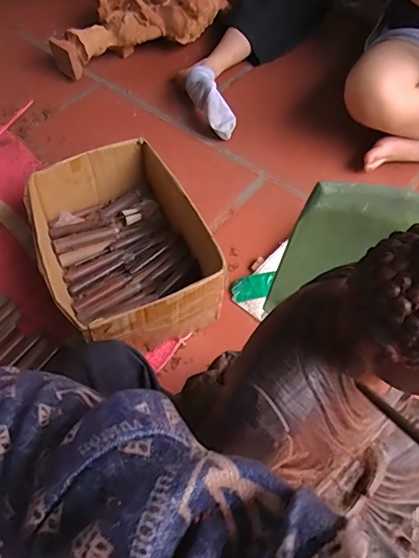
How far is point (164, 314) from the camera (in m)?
0.754
